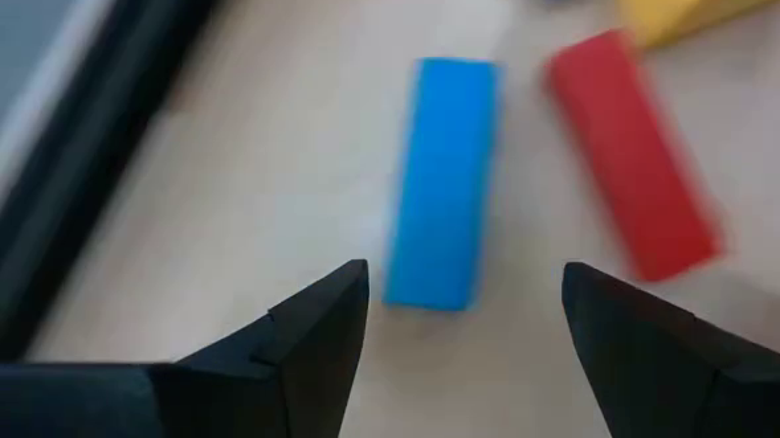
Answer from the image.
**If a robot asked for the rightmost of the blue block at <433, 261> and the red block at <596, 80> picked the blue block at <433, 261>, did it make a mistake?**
Yes

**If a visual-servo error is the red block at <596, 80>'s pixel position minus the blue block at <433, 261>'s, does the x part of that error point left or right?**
Right

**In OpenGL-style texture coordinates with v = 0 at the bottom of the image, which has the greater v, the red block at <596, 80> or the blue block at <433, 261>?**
The red block

